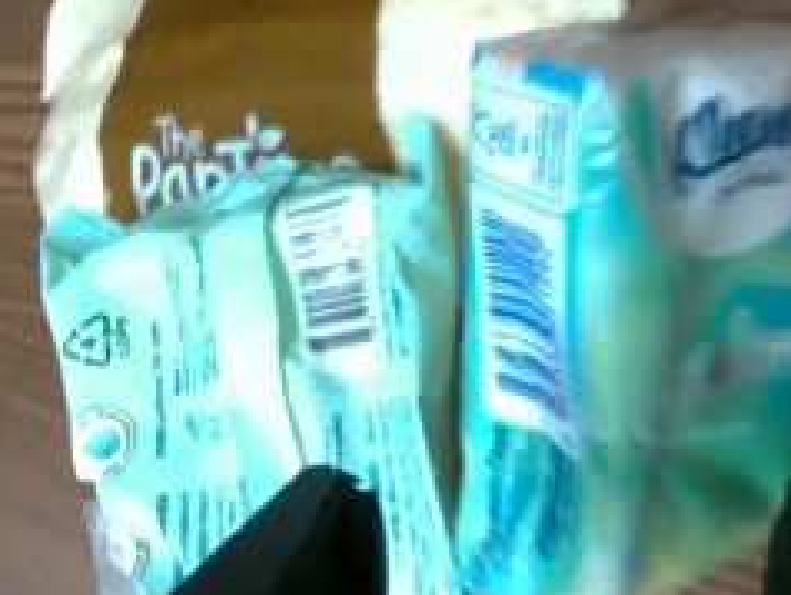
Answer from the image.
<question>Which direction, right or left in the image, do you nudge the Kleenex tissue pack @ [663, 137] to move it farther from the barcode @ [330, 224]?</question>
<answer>right</answer>
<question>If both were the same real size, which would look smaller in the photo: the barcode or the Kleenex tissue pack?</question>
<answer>the barcode</answer>
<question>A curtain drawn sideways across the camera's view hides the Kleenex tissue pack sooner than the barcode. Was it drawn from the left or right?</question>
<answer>right</answer>
